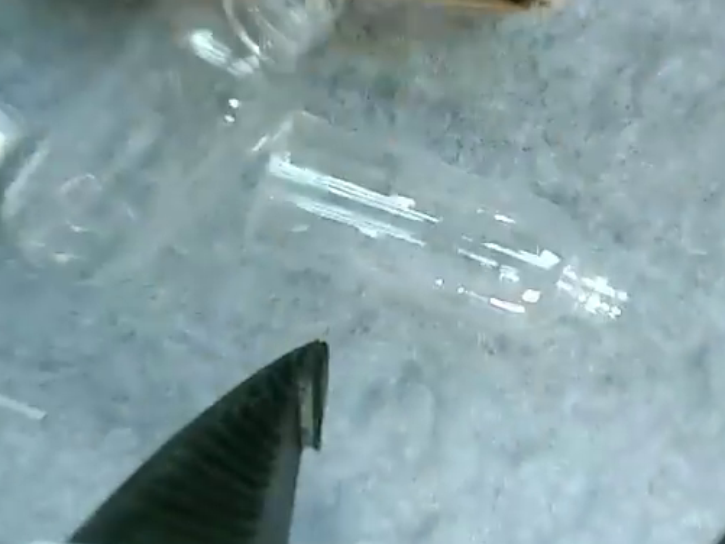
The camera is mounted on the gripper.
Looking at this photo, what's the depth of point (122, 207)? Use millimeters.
I'd say 217mm.
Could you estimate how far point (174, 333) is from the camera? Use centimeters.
23.5cm or so.
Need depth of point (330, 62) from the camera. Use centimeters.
19.4cm or so.
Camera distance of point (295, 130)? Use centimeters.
I'd say 20.3cm.
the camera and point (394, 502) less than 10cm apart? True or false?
False
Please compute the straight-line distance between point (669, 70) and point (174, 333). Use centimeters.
I'd say 18.3cm.
